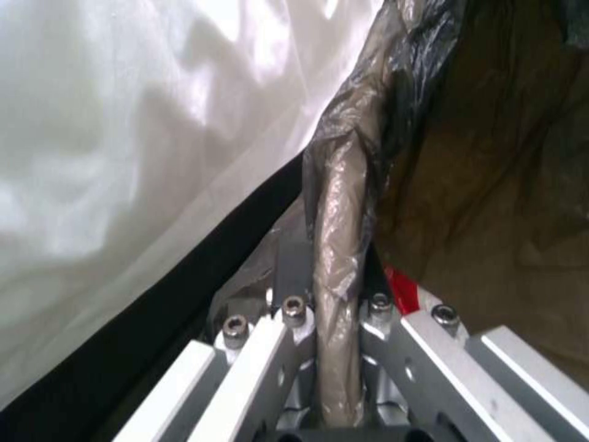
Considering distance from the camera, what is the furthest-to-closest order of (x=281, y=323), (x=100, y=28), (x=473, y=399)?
1. (x=100, y=28)
2. (x=281, y=323)
3. (x=473, y=399)

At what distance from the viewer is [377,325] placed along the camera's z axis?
0.330ft

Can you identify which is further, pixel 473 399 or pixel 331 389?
pixel 331 389

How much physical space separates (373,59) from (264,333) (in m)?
0.094

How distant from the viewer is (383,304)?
104 mm

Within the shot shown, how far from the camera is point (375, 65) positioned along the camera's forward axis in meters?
0.124

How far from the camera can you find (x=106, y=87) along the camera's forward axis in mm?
171

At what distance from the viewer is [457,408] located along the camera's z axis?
70 millimetres

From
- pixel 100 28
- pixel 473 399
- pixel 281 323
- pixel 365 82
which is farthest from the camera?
pixel 100 28

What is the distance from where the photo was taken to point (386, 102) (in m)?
0.123

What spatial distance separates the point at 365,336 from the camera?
102 millimetres

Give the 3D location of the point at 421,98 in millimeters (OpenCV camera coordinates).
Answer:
(55, -41, 130)

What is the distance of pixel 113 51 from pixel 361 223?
0.517ft

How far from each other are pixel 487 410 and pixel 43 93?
205 mm

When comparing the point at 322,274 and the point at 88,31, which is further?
the point at 88,31

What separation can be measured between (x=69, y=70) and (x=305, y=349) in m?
0.162

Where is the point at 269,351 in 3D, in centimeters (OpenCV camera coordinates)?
(-0.7, 2.7, 8.3)

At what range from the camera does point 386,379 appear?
3.89 inches

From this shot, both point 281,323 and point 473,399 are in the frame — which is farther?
point 281,323

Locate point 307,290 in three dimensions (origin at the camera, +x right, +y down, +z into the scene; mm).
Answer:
(5, 18, 108)

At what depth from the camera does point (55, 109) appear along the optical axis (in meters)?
0.156
